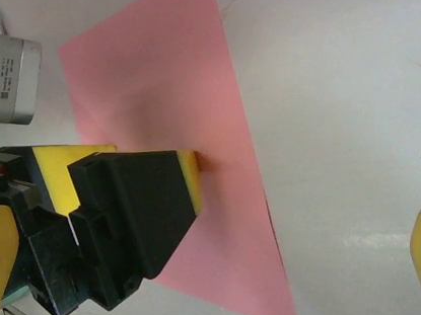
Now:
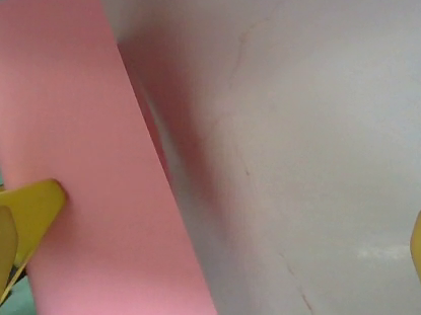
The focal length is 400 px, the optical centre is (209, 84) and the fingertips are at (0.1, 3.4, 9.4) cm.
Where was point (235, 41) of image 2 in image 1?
[218, 14]
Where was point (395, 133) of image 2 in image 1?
[382, 115]
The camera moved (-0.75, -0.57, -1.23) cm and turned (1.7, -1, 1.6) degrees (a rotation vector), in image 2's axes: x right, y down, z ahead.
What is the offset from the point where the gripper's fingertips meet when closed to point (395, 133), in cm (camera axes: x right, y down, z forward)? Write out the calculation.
Same point in image 1: (382, 115)
Lens distortion: small
Corrected for the turn = (382, 115) rotated by (-1.7, 1, -1.6) degrees = (392, 122)
Shift in y = 122 − 133 = -11 px
Pixels from centre = 122 − 84 = 38 px
Depth = (focal length × move down − pixels from centre × move ahead) / shift = (400 × (-0.57) − 38 × (-1.23)) / (-11) = (-228 − (-46.74)) / (-11) = -181.26 / (-11) = 16.5 cm
Right of the camera = (x − centre x) × depth / focal length = (395 − 209) × 16.5 / 400 = 7.7 cm
Down from the camera = (y − centre y) × depth / focal length = (133 − 84) × 16.5 / 400 = 2.0 cm
From the fingertips = (right, down, depth) − fingertips = (7.7, 2.0, 16.5) − (0.1, 3.4, 9.4) = (7.6, -1.4, 7.1) cm
Is that point where the fingertips would close? no
